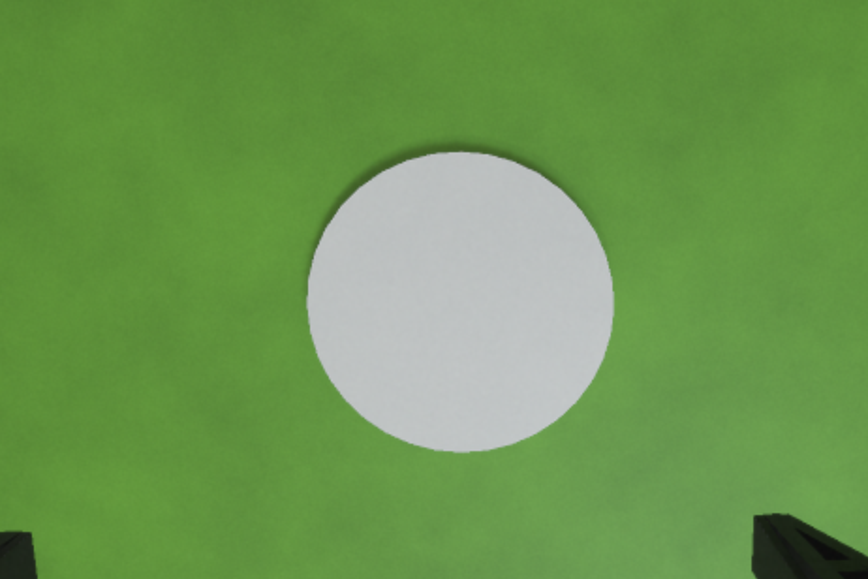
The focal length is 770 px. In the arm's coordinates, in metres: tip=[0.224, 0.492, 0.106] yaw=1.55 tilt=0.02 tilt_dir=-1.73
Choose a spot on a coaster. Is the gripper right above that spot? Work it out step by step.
Coaster: pixel (461, 301)
Where the gripper would land: (460, 324)
Error right in the picture ≈ 0.000 m
Error up in the picture ≈ 0.007 m
Picture right, in the arm's axes = (cos(yaw), sin(yaw)) = (cos(1.55), sin(1.55)) = (0.021, 1.000)
Picture up, in the arm's axes = (-sin(yaw), cos(yaw)) = (-1.000, 0.021)
Move = error right · picture right + error up · picture up = 0.000 · (0.021, 1.000) + 0.007 · (-1.000, 0.021) = (-0.007, 0.000) m
New position = tip + move = (0.224, 0.492) + (-0.007, 0.000) = (0.217, 0.492) m
Length of the move = √((-0.007)² + 0.000²) = 0.007 m
Lined up (within 0.02 m)? 0.007 < 0.02, so yes
